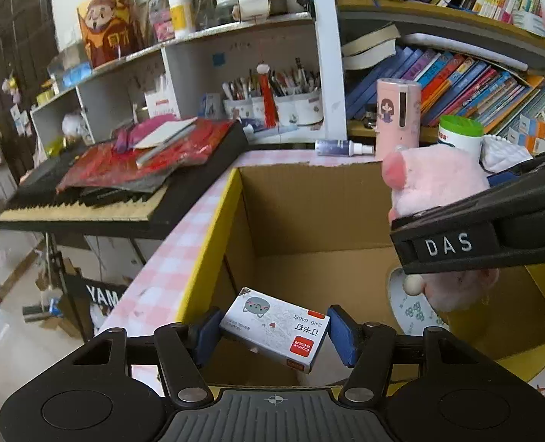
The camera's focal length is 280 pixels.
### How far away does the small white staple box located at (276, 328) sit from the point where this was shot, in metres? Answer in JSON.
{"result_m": 0.131}

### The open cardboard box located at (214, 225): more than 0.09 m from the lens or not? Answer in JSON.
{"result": true}

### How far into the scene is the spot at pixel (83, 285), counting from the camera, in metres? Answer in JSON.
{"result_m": 0.919}

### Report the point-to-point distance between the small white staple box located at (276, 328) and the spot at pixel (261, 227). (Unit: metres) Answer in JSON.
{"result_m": 0.185}

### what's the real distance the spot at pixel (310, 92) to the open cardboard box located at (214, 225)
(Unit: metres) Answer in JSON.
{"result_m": 0.623}

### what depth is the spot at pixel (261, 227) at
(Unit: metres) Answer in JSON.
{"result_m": 0.310}

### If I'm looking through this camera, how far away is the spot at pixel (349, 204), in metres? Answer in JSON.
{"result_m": 0.288}

